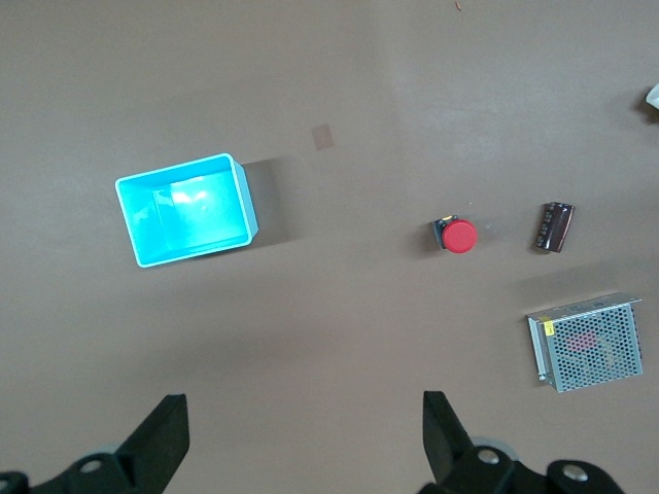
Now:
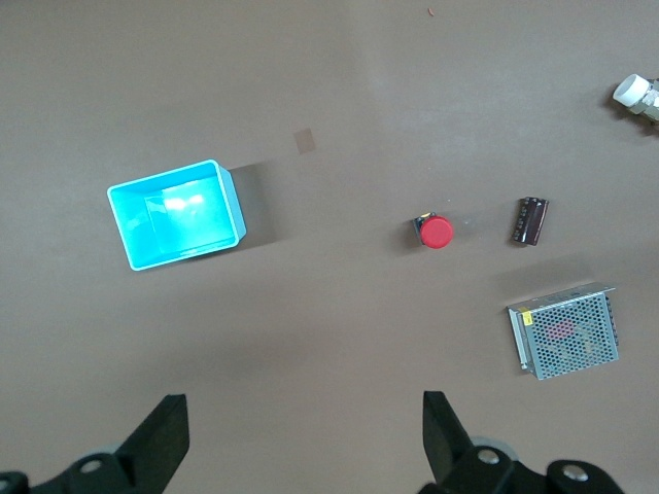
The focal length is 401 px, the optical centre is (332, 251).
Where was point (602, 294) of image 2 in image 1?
[628, 306]
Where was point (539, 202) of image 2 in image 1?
[564, 207]
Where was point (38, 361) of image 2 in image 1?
[37, 358]
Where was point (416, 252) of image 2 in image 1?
[435, 256]
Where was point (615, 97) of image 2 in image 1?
[648, 100]
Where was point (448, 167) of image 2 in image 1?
[471, 168]
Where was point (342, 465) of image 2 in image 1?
[350, 475]
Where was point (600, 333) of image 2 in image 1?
[624, 346]
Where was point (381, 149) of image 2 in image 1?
[402, 148]
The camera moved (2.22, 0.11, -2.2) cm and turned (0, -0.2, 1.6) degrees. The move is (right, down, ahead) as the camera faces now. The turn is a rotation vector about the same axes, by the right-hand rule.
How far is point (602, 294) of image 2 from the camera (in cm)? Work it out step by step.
In image 1: (628, 306)
Lens distortion: small
Without the rotation = (628, 306) rotated by (0, 0.2, -1.6) degrees = (632, 298)
Disparity in x = 632 - 602 = 30 px
Pixels from centre = 632 - 332 = 300 px
Depth = (focal length * move right - pixels from centre * move ahead) / disparity = (401 * 2.22 - 300 * (-2.2)) / 30 = (890.22 - (-660)) / 30 = 1550.22 / 30 = 51.7 cm
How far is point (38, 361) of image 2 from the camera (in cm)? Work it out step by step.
In image 1: (37, 358)
Lens distortion: small
Without the rotation = (37, 358) rotated by (0, 0.2, -1.6) degrees = (42, 366)
Disparity in y = 366 - 361 = 5 px, too small to triangulate
Depth ≈ 60.0 cm
